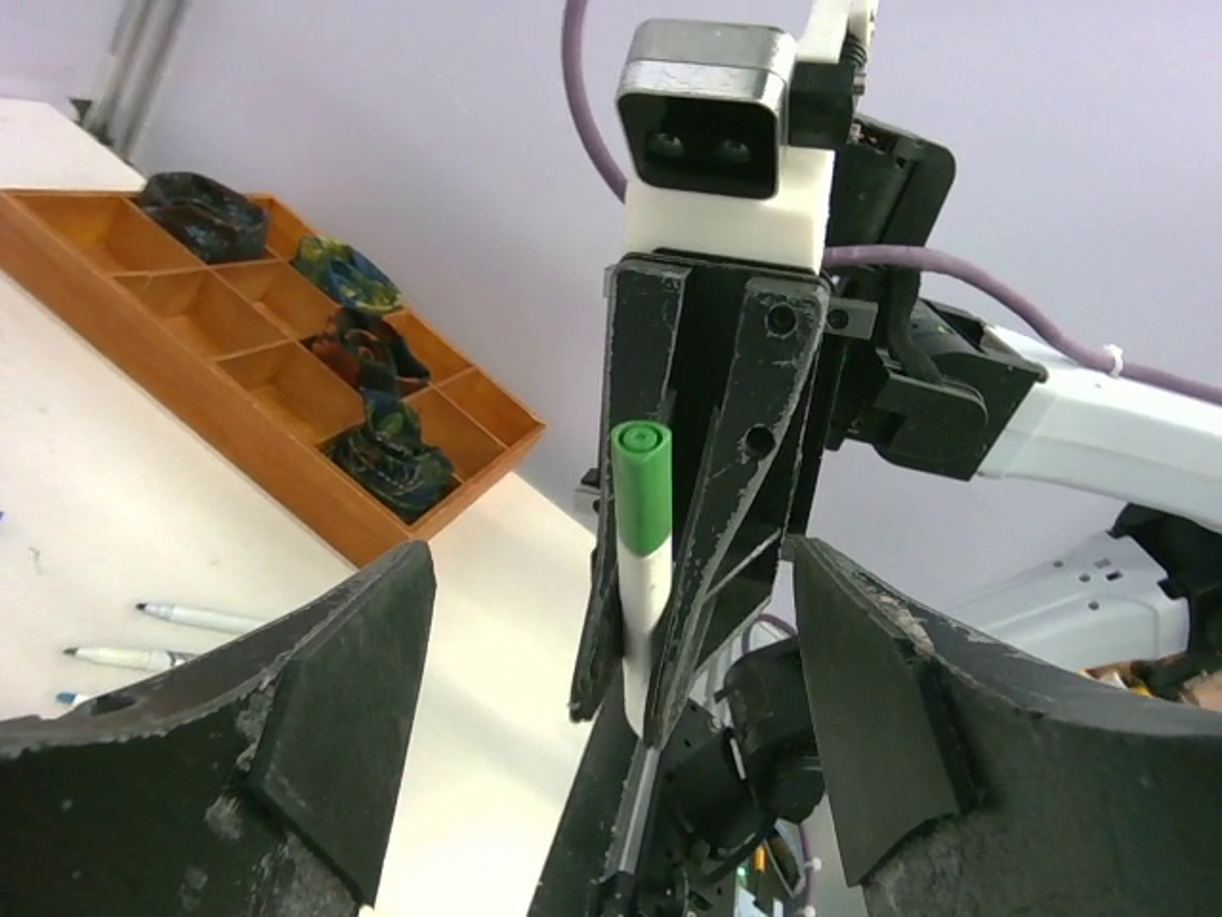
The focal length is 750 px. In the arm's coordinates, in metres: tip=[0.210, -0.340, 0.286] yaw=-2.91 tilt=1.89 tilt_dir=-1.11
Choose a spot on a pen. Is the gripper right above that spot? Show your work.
Pen: at (142, 660)
Going straight down, the gripper lands: below the picture
Gap right in the picture ~ -0.094 m
Gap up in the picture ~ 0.146 m
Picture right, in the arm's axes = (cos(yaw), sin(yaw)) = (cos(-2.91), sin(-2.91)) = (-0.973, -0.230)
Picture up, in the arm's axes = (-sin(yaw), cos(yaw)) = (0.230, -0.973)
Move = gap right * picture right + gap up * picture up = -0.094 * (-0.973, -0.230) + 0.146 * (0.230, -0.973) = (0.125, -0.120) m
New position = tip + move = (0.210, -0.340) + (0.125, -0.120) = (0.335, -0.460) m
Distance to move = sqrt(0.125**2 + (-0.120)**2) = 0.173 m
Lined up (within 0.02 m)? 0.173 >= 0.02, so no
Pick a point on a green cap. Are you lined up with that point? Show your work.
Green cap: at (638, 440)
Going straight down, the gripper lands: below the picture
Gap right in the picture ~ -0.006 m
Gap up in the picture ~ 0.014 m
Picture right, in the arm's axes = (cos(yaw), sin(yaw)) = (cos(-2.91), sin(-2.91)) = (-0.973, -0.230)
Picture up, in the arm's axes = (-sin(yaw), cos(yaw)) = (0.230, -0.973)
Move = gap right * picture right + gap up * picture up = -0.006 * (-0.973, -0.230) + 0.014 * (0.230, -0.973) = (0.009, -0.012) m
New position = tip + move = (0.210, -0.340) + (0.009, -0.012) = (0.219, -0.352) m
Distance to move = sqrt(0.009**2 + (-0.012)**2) = 0.015 m
Lined up (within 0.02 m)? 0.015 < 0.02, so yes
